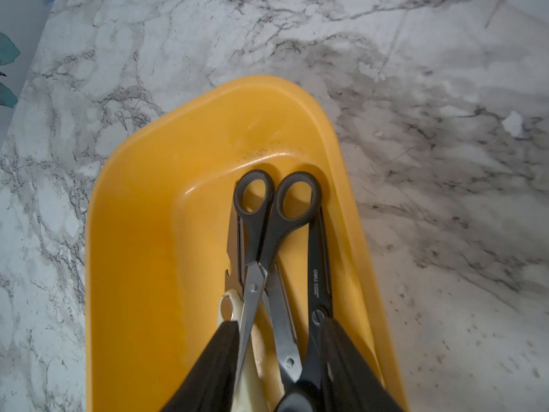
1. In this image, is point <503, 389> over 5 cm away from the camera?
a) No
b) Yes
b
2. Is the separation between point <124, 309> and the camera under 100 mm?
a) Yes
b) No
b
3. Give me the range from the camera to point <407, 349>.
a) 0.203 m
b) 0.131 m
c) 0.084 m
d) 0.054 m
b
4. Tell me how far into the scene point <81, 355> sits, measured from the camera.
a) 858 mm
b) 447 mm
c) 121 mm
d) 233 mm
d
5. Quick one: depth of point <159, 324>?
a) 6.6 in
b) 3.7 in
a
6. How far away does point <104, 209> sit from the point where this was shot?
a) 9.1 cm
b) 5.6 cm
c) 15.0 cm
c
